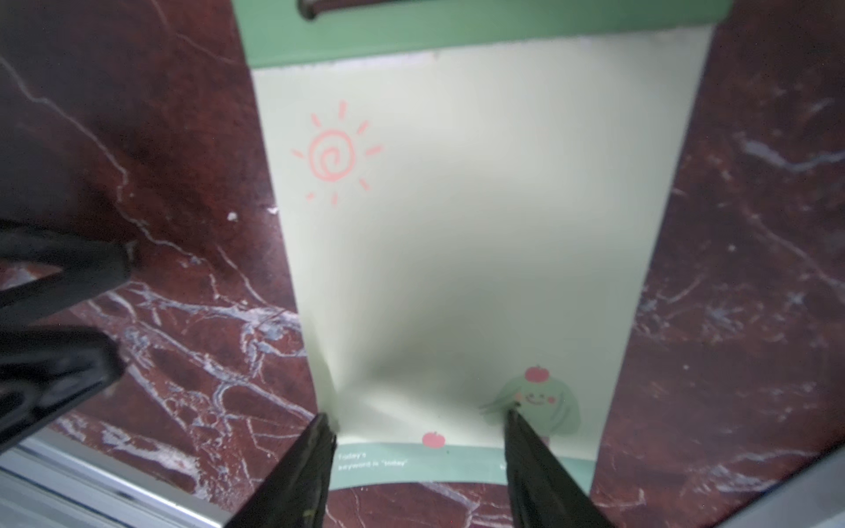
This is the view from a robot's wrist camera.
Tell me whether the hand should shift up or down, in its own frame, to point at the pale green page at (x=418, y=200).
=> Up.
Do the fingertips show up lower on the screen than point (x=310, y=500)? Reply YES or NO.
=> NO.
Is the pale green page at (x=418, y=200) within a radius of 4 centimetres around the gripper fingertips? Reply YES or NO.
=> NO.
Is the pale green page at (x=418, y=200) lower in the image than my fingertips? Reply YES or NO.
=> NO.
